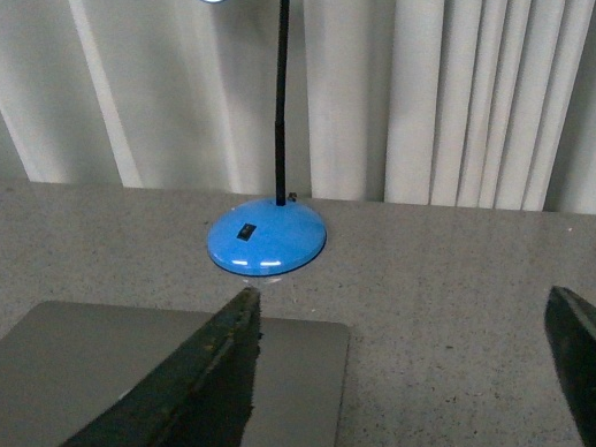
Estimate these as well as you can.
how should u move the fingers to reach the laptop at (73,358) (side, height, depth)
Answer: 25.6 centimeters left / 24.7 centimeters down / 19.3 centimeters forward
